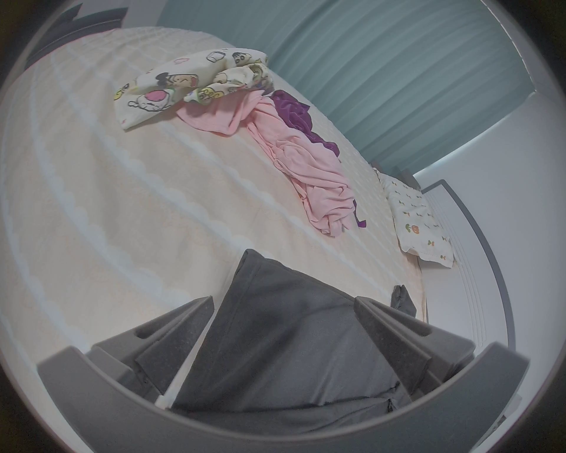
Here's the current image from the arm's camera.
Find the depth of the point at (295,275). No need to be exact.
Seen from the camera, the point at (295,275) lies at a depth of 169 millimeters.
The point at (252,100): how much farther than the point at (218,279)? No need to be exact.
The depth of the point at (252,100) exceeds that of the point at (218,279) by 93 millimeters.
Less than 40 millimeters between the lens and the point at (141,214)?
no
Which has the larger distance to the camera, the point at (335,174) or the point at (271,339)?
Comparing the point at (271,339) and the point at (335,174), the more distant object is the point at (335,174).
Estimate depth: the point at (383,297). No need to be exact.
In camera coordinates, the point at (383,297) has a depth of 311 millimeters.
